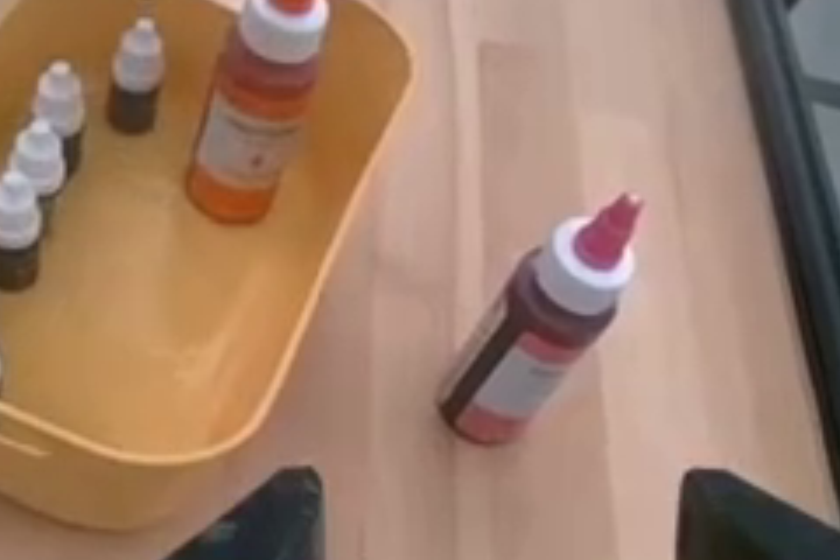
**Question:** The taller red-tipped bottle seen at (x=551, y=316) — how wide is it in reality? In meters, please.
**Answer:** I'd put it at 0.03 m.

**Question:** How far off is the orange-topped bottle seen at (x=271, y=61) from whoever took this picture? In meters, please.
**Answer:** Roughly 0.37 m.

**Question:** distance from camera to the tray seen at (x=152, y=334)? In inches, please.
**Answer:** About 15 in.

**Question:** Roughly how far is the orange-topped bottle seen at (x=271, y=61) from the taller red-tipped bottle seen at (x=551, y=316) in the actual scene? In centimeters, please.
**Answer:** About 12 cm apart.

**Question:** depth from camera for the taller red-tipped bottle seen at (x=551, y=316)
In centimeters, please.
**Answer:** The camera is 36 cm from the taller red-tipped bottle seen at (x=551, y=316).

